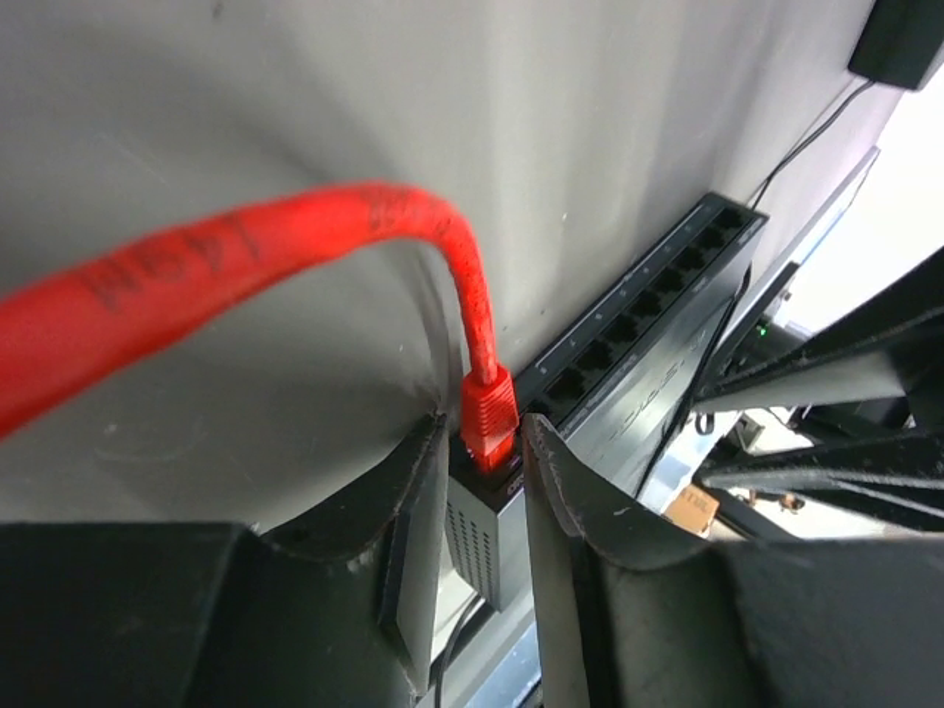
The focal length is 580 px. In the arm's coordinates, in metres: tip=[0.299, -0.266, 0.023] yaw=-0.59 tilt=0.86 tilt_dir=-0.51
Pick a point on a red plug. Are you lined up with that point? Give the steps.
Red plug: at (487, 398)
Where the gripper would land if lowered straight down: (483, 429)
Gap right in the image ≈ -0.003 m
Gap up in the image ≈ 0.016 m
Image right, in the arm's axes = (cos(yaw), sin(yaw)) = (cos(-0.59), sin(-0.59)) = (0.831, -0.556)
Image up, in the arm's axes = (-sin(yaw), cos(yaw)) = (0.556, 0.831)
Move = gap right × image right + gap up × image up = -0.003 × (0.831, -0.556) + 0.016 × (0.556, 0.831) = (0.006, 0.015) m
Target = tip + move = (0.299, -0.266) + (0.006, 0.015) = (0.305, -0.251) m
Length of the move = √(0.006² + 0.015²) = 0.016 m
Lined up (within 0.02 m)? 0.016 < 0.02, so yes
